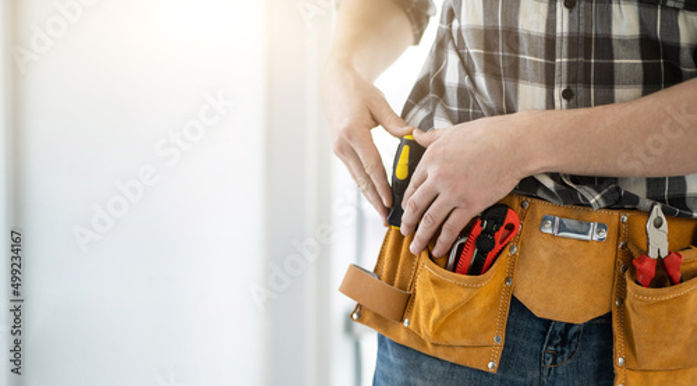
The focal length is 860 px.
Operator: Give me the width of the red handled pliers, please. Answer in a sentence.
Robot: The true width of the red handled pliers is 5 cm.
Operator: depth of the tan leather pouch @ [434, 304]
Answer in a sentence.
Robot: The tan leather pouch @ [434, 304] lies at roughly 98 cm from the camera.
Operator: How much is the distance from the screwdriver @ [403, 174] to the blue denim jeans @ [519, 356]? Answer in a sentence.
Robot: The distance separating the screwdriver @ [403, 174] and the blue denim jeans @ [519, 356] is roughly 24 cm.
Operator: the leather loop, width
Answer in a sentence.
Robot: The width of the leather loop is 3 cm.
